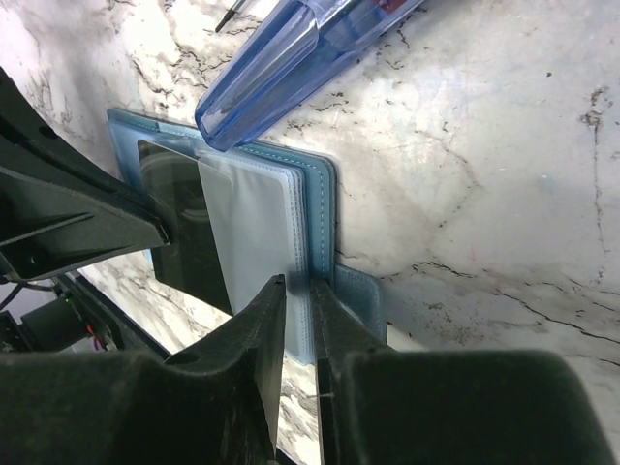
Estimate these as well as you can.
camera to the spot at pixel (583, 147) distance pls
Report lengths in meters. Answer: I'd estimate 0.079 m.
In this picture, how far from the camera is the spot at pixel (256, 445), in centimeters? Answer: Approximately 7.8 cm.
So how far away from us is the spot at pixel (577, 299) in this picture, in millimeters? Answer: Close to 93 mm.
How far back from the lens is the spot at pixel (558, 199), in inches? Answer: 3.4 in.
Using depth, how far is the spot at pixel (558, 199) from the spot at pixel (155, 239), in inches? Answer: roughly 6.6 in
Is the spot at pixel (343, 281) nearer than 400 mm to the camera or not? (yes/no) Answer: yes
